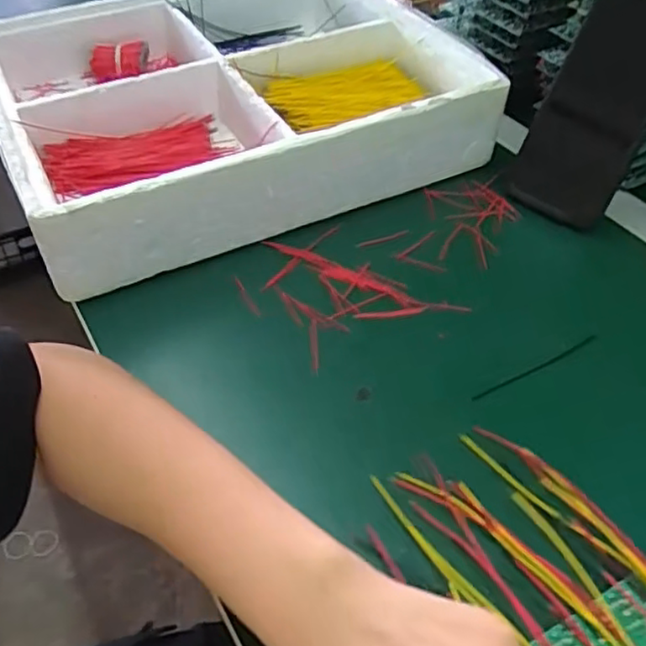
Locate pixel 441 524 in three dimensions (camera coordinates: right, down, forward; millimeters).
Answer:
(61, 105, 339)

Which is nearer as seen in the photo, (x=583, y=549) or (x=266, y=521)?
(x=266, y=521)

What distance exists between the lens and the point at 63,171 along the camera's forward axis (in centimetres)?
50.3

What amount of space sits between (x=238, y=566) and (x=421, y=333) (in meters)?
0.213

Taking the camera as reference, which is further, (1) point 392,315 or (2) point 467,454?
(1) point 392,315

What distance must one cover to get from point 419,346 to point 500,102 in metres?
0.228

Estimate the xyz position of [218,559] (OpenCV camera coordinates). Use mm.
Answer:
(-45, 101, 277)

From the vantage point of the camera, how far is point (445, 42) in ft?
1.862

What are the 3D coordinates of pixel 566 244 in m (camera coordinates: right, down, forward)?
(0.188, -0.061, 0.503)

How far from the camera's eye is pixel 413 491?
1.161 feet

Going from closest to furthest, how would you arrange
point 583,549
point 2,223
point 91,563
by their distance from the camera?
point 583,549, point 91,563, point 2,223

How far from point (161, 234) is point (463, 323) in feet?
0.719

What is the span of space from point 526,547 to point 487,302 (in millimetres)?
181

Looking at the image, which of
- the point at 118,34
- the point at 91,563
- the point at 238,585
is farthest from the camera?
the point at 91,563

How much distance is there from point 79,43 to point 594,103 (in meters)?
0.494

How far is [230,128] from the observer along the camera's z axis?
0.563 meters

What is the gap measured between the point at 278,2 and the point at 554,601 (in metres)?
0.642

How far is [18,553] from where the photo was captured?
1101 mm

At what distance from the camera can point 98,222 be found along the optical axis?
416 millimetres

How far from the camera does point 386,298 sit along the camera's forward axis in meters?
0.457

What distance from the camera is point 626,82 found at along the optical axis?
1.566ft

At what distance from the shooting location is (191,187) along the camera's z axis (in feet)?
1.423

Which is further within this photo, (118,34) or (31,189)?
(118,34)
